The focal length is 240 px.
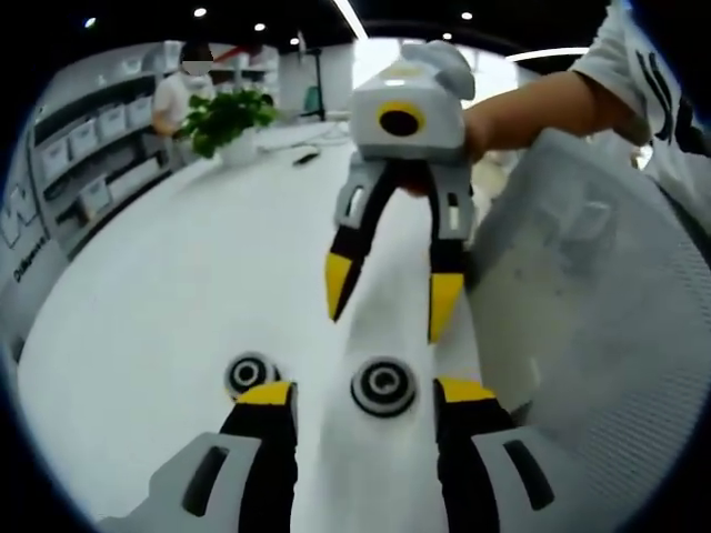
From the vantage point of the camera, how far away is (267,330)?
0.649ft

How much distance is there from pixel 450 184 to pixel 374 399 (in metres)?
0.151

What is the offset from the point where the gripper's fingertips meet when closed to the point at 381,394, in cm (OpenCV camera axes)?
(0.9, 1.8, 2.1)

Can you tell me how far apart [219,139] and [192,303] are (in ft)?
2.066

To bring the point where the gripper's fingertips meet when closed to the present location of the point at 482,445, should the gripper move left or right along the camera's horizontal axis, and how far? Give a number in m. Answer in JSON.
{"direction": "right", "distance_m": 0.032}

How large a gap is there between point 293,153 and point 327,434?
0.827 meters

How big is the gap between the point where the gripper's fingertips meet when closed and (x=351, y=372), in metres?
0.057

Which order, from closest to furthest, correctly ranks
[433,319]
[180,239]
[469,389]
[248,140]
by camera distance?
[469,389], [433,319], [180,239], [248,140]

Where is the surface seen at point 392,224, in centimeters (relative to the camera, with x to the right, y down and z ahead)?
(4.3, -6.9, 32.7)

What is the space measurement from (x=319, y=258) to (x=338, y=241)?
11.1 cm

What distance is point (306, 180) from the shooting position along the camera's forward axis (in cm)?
48.7

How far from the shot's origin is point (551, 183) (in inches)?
6.16

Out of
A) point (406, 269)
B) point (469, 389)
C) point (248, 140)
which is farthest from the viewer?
point (248, 140)

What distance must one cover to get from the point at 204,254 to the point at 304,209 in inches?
6.99

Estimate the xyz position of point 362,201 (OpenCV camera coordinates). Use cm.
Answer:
(0.1, -5.2, 16.7)

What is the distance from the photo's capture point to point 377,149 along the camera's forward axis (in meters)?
0.148

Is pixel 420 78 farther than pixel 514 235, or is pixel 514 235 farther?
pixel 514 235

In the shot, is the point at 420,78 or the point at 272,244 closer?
the point at 420,78

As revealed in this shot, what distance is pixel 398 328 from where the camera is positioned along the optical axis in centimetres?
19.9

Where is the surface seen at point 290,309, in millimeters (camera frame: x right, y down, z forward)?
(-68, 34, 217)

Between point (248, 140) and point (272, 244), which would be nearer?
point (272, 244)

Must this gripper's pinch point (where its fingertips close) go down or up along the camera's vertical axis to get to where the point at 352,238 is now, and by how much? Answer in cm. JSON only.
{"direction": "up", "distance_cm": 8.4}

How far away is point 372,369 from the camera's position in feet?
0.497

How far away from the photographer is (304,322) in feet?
0.673

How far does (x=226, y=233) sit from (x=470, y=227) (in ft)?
1.147

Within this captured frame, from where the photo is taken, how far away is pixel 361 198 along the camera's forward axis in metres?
0.168

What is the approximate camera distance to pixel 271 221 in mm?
351
